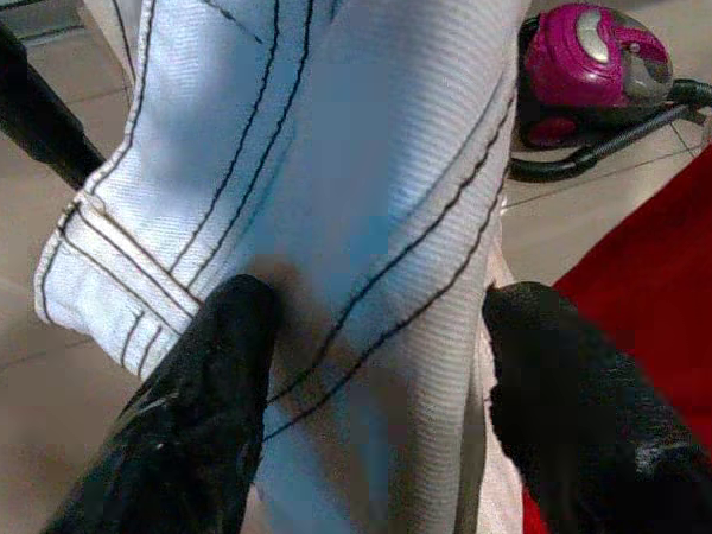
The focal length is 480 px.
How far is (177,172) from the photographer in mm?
109

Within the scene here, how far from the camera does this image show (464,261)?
0.218 feet

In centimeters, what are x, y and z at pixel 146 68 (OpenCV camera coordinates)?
(-4.6, -4.3, 10.4)

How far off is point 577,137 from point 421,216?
94.9 centimetres

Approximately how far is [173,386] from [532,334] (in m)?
0.052

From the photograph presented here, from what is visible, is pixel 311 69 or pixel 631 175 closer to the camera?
pixel 311 69

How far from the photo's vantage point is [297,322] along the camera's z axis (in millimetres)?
89

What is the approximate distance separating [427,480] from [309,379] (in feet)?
0.091

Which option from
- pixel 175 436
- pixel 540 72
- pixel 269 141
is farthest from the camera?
pixel 540 72

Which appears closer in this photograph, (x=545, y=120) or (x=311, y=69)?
(x=311, y=69)

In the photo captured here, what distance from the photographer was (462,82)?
0.199ft

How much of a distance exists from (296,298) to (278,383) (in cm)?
2.0

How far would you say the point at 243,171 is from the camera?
0.331 feet

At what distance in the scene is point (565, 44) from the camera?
0.804 m

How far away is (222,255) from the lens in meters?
0.106

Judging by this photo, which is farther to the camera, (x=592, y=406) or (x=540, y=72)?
(x=540, y=72)

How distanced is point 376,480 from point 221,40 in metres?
0.087

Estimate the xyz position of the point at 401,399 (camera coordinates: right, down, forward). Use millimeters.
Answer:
(7, 21, 75)

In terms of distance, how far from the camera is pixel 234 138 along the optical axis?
0.327 feet

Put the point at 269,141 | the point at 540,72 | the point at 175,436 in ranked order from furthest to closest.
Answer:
the point at 540,72, the point at 269,141, the point at 175,436

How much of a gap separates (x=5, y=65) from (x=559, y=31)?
2.814 ft

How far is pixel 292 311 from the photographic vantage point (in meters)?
0.090

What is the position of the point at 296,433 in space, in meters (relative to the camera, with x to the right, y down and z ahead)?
(-0.012, 0.034, 0.098)
